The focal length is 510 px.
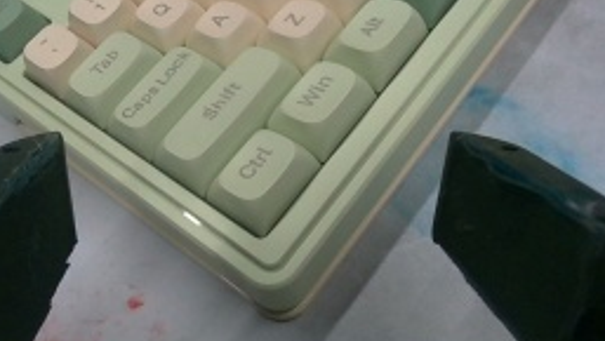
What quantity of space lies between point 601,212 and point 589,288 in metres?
0.011

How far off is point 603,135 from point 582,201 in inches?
2.72

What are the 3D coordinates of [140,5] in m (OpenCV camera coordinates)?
(-0.048, -0.048, 0.147)

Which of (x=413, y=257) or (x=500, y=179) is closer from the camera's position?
(x=500, y=179)

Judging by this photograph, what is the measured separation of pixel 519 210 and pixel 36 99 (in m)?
0.128

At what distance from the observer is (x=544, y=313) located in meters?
0.083

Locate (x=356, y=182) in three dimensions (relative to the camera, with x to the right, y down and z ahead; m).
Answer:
(0.012, 0.003, 0.121)

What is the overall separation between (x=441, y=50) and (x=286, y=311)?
7.5cm

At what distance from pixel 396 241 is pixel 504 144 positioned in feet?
0.141

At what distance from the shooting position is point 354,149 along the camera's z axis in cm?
12.3

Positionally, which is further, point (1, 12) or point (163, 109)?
point (1, 12)

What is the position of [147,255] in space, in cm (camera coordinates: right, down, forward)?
(-4.5, 2.4, 14.1)

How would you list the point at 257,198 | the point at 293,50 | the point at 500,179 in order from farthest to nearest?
the point at 293,50 > the point at 257,198 > the point at 500,179

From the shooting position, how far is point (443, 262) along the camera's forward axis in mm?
129

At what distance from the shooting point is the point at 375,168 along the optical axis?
12.3 cm

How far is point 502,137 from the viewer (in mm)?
144

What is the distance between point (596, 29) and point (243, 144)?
4.17 inches

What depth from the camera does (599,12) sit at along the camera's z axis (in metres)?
0.159

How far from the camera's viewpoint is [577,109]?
14.5cm

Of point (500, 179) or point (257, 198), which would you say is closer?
point (500, 179)

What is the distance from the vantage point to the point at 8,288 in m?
0.071

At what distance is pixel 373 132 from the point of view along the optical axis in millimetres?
125

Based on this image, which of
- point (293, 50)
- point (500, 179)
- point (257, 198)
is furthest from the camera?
point (293, 50)
